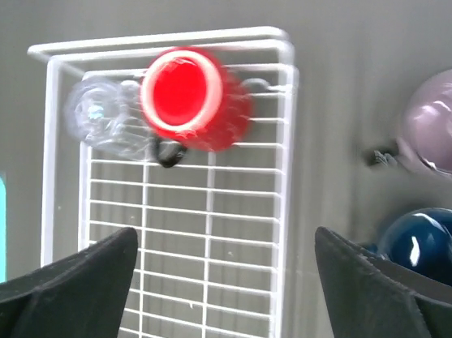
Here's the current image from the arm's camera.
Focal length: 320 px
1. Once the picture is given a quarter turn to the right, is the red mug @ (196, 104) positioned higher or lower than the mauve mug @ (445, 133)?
higher
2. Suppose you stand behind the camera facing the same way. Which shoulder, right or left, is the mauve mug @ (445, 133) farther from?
left
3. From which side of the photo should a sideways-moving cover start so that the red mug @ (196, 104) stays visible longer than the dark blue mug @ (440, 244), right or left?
right
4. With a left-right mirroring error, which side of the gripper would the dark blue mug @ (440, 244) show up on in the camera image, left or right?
left
